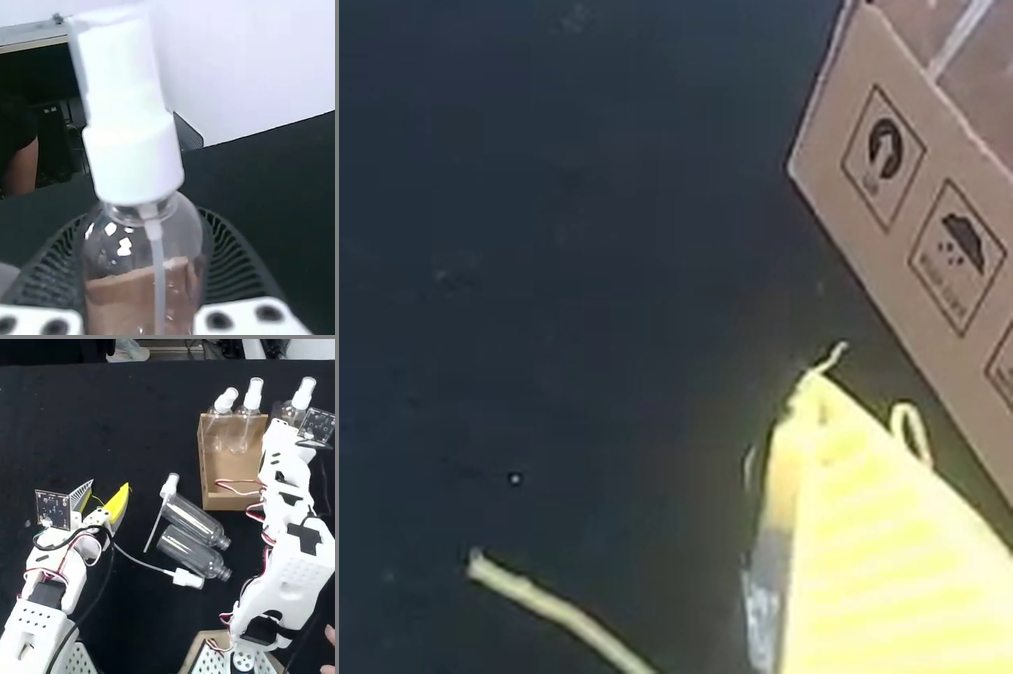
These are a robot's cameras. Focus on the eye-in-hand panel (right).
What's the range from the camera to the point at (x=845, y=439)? Roughly 0.127m.
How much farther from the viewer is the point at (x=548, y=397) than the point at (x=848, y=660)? Roughly 0.196m.
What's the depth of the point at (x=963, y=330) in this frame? Roughly 0.309m.
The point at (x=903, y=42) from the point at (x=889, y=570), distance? Roughly 0.226m.
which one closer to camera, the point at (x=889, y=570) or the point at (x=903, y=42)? The point at (x=889, y=570).
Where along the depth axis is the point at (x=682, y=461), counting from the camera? Roughly 0.294m.
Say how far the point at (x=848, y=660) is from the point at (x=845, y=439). Roughly 0.028m.
